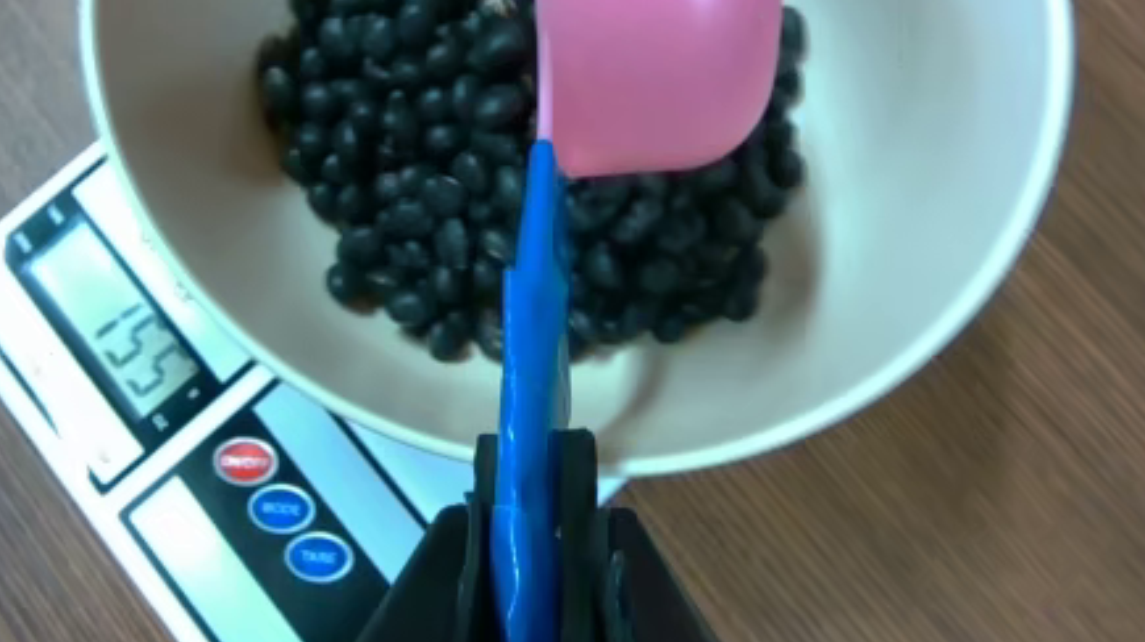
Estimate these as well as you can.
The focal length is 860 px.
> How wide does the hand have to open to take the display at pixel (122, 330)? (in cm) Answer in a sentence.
The real width of the display at pixel (122, 330) is roughly 1.9 cm.
